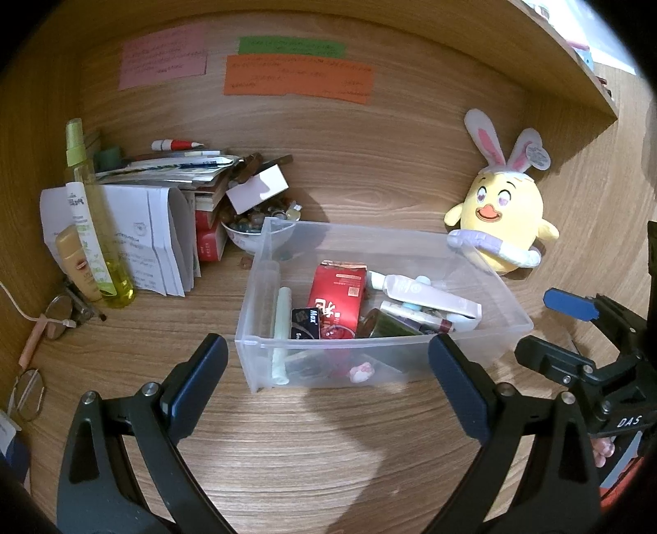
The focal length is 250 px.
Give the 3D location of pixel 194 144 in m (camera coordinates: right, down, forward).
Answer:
(-0.183, -0.165, 0.283)

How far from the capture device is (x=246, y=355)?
0.495 feet

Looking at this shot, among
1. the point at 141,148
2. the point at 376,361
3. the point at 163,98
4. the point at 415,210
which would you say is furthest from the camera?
the point at 415,210

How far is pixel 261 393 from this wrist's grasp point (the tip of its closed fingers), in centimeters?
10.9

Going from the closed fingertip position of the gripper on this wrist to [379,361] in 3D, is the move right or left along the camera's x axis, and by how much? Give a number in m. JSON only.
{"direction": "right", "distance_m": 0.038}

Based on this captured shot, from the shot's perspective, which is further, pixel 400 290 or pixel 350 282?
pixel 400 290

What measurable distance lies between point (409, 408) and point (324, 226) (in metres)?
0.204

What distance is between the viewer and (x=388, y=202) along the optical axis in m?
0.412

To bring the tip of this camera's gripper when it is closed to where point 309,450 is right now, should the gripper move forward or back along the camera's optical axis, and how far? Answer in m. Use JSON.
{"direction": "forward", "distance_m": 0.023}

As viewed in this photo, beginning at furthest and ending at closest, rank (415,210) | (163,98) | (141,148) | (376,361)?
1. (415,210)
2. (141,148)
3. (163,98)
4. (376,361)

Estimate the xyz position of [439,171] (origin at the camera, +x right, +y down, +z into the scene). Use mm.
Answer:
(196, -164, 389)

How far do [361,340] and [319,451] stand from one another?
9.7cm

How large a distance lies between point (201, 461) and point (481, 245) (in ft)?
1.354

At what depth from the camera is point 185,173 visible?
0.212 metres

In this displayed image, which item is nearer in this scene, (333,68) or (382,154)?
(333,68)

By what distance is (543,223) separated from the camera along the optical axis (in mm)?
278

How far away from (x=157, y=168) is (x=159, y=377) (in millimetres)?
216

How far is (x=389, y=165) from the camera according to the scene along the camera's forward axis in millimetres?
374

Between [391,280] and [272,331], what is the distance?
5.85 inches

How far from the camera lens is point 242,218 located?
0.978 ft

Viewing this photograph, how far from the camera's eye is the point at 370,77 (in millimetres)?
284

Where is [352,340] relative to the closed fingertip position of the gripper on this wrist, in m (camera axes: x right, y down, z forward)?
(0.016, 0.014, 0.026)

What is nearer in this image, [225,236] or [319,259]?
[319,259]

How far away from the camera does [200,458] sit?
0.426 ft

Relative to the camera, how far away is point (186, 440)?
0.138 meters

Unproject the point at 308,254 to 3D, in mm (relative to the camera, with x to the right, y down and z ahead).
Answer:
(-23, -12, 297)

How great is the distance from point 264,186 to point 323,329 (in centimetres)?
18.2
